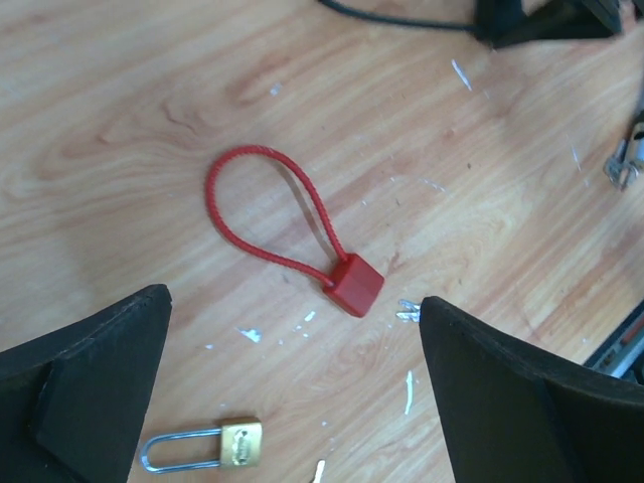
The straight-line distance between the gripper tips and the brass padlock located at [238, 433] is 16.1 cm.
